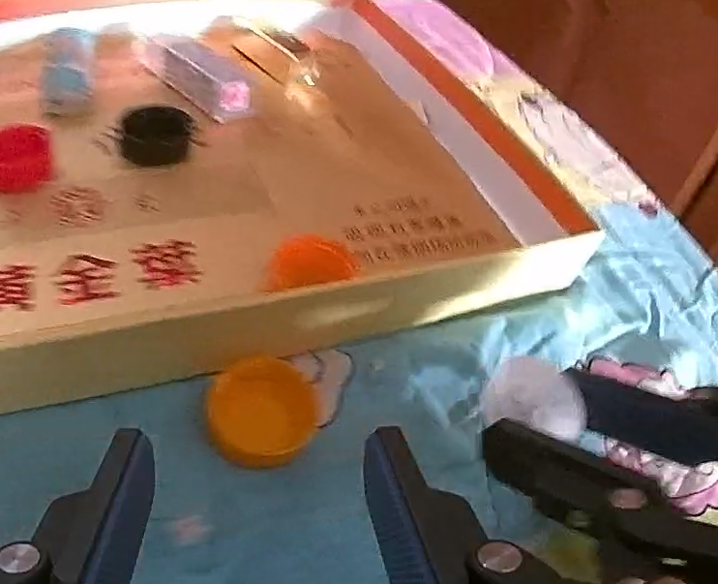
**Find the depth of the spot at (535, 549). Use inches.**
6.3 inches

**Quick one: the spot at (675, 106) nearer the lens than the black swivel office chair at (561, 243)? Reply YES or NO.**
I can't spot any black swivel office chair.

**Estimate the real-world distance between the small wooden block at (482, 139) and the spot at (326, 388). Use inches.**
No small wooden block in view, so I can't say.

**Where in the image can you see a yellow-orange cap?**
(262, 410)

